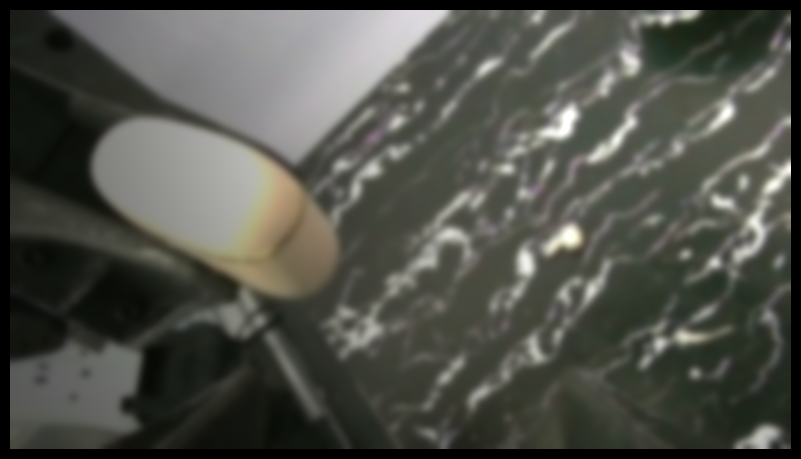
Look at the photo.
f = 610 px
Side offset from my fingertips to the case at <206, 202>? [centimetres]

3.9 to the left

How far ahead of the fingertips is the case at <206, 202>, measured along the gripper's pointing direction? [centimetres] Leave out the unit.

1.0

